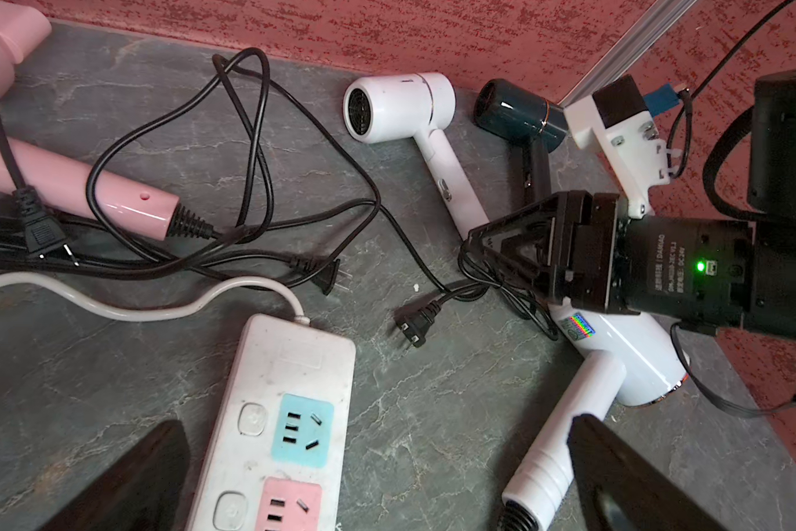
Splitting the image down the middle, would the right piece hold more or less of the power strip than the left piece?
less
Suppose the planner mirrors the frame horizontally. Which side, left or right, holds the power strip?
right
